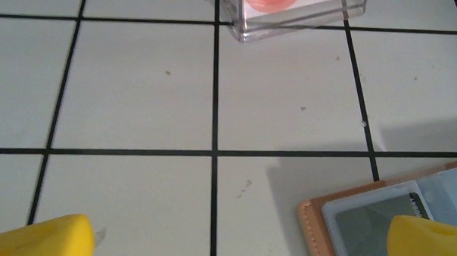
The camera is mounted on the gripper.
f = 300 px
[request] Is the right half of the image free of the part of the card holder at pixel <312, 241>?
A) no
B) yes
[reply] A)
[request] Should someone behind the camera, looking the same way, grab the card holder at pixel <312, 241> with their right or left hand to avoid reaching across their body?
A) right
B) left
[reply] A)
